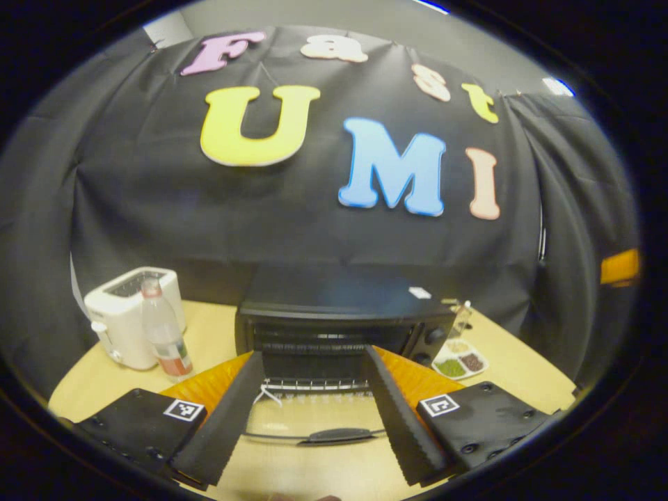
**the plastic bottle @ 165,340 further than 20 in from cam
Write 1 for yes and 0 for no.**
0

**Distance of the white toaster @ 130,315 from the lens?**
10 in

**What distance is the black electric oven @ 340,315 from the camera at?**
11 in

